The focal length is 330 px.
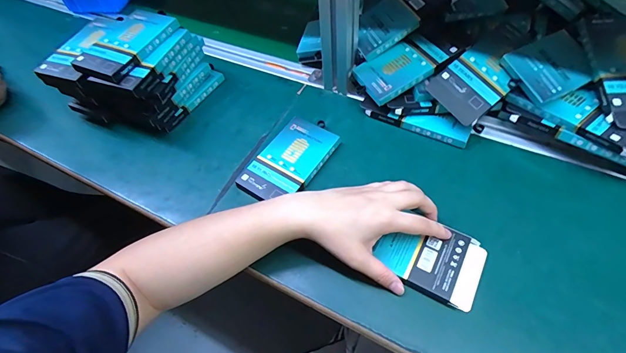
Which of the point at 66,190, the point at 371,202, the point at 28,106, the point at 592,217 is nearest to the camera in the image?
the point at 371,202

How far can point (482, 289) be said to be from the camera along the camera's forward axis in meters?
0.346

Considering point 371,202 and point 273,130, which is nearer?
point 371,202

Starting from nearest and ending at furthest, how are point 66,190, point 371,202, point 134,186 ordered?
point 371,202 → point 134,186 → point 66,190

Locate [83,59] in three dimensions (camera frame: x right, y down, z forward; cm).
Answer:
(-31.0, -15.8, 45.0)

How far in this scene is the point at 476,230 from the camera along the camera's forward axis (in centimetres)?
38.2

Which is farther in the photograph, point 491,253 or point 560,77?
point 560,77

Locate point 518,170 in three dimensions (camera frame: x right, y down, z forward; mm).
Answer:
(262, -7, 424)

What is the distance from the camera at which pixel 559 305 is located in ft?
1.104

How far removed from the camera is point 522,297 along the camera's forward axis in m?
0.343

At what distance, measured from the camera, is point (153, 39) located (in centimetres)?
46.2

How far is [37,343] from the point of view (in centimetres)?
23.1

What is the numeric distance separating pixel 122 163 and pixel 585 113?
1.997ft

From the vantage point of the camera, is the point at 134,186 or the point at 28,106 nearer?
the point at 134,186

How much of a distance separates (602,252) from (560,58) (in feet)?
0.783

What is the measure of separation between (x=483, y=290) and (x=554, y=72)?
0.910 ft

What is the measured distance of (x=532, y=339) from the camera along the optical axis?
32.0cm

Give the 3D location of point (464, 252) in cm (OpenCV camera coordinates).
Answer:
(16.3, 8.1, 35.7)

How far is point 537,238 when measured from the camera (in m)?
0.378

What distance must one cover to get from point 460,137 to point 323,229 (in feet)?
0.787

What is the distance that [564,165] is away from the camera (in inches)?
16.51

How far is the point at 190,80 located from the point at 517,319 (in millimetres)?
521

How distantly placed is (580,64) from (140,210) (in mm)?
587
